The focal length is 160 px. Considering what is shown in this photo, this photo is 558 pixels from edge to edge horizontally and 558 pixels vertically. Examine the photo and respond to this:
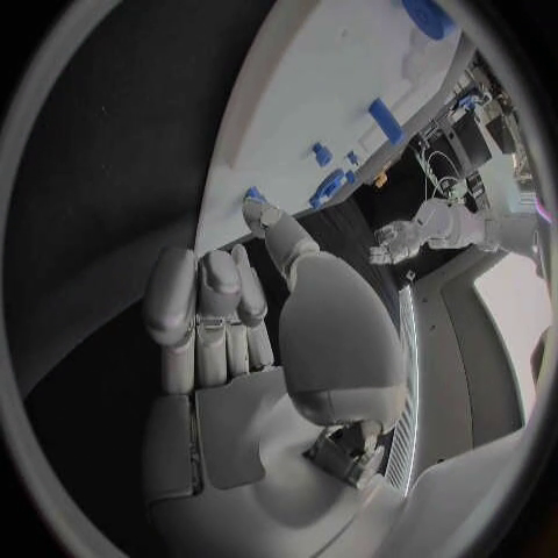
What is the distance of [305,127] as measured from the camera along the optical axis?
0.086 metres

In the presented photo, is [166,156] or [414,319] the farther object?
[414,319]

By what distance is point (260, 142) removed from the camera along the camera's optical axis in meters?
0.078

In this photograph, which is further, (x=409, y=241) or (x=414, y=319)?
(x=414, y=319)

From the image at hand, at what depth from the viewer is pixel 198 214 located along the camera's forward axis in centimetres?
12.1

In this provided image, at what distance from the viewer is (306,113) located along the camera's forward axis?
0.073 metres

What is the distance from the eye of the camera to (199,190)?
100mm

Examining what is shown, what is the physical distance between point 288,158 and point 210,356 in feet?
0.431

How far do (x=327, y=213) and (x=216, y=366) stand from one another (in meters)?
1.575

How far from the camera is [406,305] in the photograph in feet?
6.420

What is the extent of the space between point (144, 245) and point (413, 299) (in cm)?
294.9

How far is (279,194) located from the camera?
18.5 centimetres

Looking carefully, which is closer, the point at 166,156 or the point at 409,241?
the point at 166,156

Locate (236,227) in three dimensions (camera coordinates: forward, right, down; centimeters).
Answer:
(18.1, -4.5, -5.0)

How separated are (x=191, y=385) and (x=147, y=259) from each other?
98mm

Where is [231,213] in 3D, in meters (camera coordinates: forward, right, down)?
(0.146, -0.042, -0.052)

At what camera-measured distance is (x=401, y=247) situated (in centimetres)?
30.4

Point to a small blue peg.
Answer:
[251, 193]
